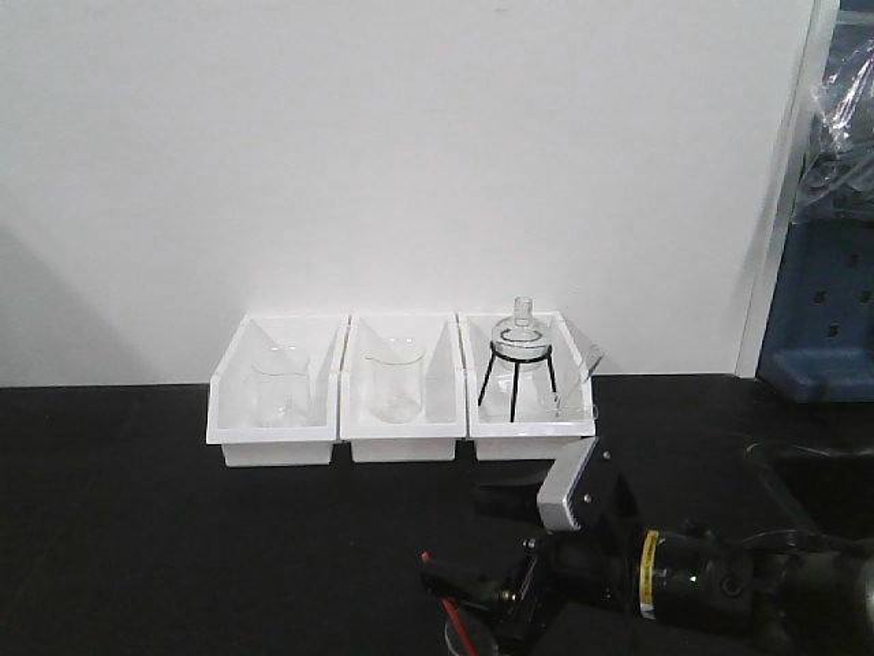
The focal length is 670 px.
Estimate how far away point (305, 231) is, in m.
0.94
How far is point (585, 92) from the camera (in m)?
0.89
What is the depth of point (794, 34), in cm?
85.7
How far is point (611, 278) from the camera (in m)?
0.99
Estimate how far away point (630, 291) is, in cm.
99.6
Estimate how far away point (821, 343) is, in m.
1.02
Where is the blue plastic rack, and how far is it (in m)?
(817, 347), 1.020 m
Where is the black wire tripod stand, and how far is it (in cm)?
(515, 375), 101.8 cm
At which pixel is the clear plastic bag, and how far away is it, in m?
(837, 183), 0.851 m
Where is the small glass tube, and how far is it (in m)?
(585, 376), 0.837 m
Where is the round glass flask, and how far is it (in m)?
(523, 335), 0.894 m
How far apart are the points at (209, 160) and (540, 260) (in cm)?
47.8
